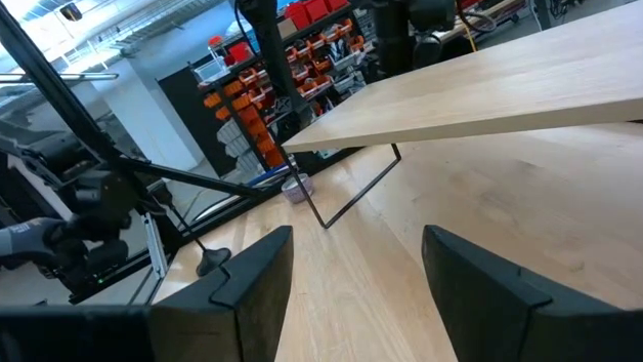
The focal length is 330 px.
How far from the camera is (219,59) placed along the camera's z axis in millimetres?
2931

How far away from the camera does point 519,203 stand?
1.164 ft

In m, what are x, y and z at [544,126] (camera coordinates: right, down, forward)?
(0.133, -0.033, 0.195)

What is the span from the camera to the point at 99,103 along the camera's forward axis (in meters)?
4.312

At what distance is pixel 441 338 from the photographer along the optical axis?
26.5 cm

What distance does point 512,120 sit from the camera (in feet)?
0.681

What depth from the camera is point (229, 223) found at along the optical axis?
76.4cm

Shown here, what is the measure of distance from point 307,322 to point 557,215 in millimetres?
274

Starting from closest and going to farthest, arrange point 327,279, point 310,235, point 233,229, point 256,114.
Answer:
point 327,279, point 310,235, point 233,229, point 256,114

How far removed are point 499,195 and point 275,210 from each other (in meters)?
0.432

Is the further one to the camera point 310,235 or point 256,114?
point 256,114

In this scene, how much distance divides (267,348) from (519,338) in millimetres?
53

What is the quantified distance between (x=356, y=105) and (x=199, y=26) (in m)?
4.491

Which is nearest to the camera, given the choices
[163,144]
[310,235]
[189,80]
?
[310,235]

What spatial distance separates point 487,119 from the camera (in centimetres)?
22.0

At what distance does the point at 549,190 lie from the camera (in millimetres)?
351

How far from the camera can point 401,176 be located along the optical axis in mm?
546

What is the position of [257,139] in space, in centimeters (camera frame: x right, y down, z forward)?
(-57.3, -36.7, 296.3)

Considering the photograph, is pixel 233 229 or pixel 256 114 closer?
pixel 233 229

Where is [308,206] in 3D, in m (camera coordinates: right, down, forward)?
(-0.024, 0.048, 0.626)

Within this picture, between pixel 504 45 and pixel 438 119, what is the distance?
0.174 meters

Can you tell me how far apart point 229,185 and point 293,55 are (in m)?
1.812

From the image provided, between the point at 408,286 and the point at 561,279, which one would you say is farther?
the point at 408,286
